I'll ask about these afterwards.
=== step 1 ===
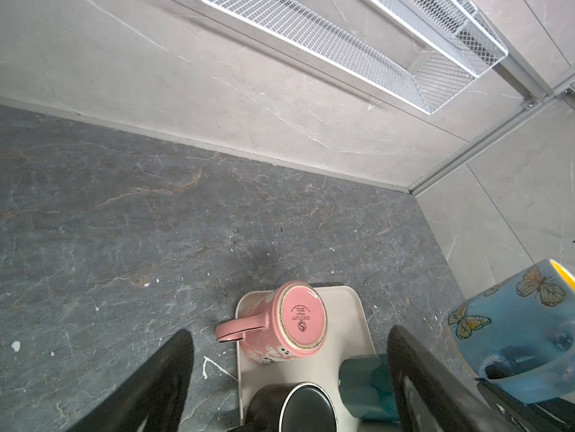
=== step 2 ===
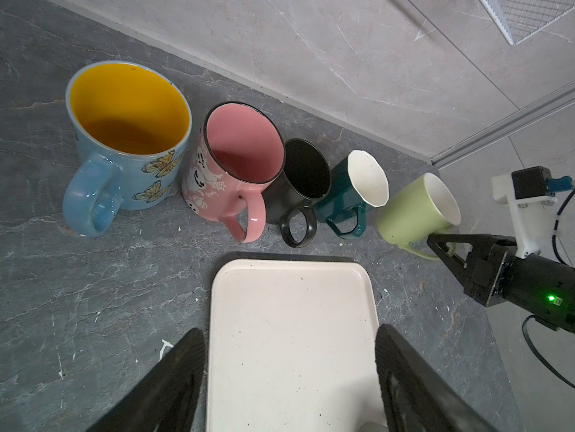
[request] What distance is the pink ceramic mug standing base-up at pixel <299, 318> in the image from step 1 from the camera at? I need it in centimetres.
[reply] 31.6 cm.
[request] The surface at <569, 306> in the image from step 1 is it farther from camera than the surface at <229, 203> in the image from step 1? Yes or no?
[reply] No.
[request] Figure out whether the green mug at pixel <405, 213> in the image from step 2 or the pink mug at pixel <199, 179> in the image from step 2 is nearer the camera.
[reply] The pink mug.
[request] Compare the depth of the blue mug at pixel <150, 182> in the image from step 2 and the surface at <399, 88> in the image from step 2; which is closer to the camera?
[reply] The blue mug at pixel <150, 182> in the image from step 2.
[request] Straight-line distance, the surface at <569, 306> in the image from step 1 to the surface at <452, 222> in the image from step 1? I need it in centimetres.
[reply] 71.6 cm.
